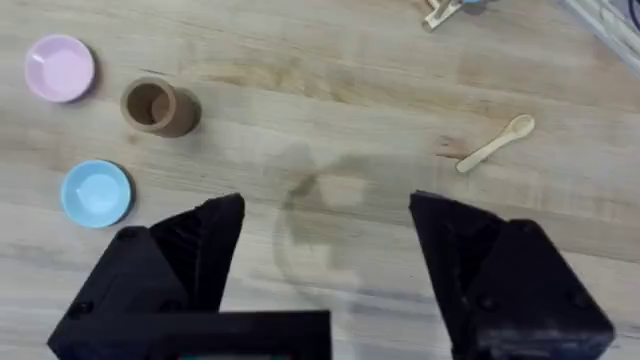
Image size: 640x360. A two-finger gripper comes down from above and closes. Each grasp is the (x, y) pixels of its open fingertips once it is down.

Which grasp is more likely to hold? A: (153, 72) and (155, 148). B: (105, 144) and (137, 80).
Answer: A

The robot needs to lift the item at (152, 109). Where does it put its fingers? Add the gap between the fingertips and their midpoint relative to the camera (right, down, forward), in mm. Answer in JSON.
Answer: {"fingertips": [[147, 142], [177, 78]], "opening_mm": 80, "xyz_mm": [-181, -72, 409]}

